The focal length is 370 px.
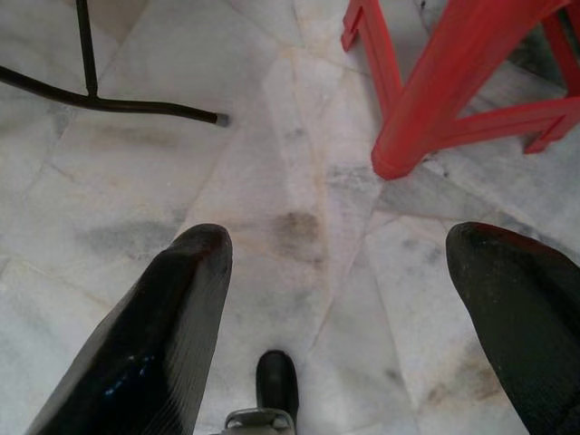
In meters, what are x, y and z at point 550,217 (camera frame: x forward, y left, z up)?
(0.695, -0.497, -0.001)

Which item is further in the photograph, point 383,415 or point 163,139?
point 163,139

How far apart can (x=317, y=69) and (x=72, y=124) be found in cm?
53.5

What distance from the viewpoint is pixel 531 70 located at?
0.766 metres

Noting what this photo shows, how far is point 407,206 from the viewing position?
0.702 metres

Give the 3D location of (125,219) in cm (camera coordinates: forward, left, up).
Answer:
(71.8, 32.6, -0.7)

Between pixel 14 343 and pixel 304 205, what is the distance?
60.0cm

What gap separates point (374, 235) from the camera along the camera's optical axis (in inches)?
27.27

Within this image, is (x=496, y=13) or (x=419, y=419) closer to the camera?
(x=496, y=13)

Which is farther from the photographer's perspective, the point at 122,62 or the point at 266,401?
the point at 122,62

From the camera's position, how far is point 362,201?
0.707 meters

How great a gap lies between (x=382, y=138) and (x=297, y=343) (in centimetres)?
39.2

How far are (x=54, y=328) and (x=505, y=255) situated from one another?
80.3cm

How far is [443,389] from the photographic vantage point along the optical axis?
2.087 ft

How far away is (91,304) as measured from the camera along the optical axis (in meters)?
0.687

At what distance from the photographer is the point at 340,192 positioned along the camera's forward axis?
0.712 metres

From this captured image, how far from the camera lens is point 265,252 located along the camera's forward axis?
69.4 centimetres

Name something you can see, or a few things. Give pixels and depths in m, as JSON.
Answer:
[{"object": "tiled floor", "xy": [290, 227], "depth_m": 0.702}]
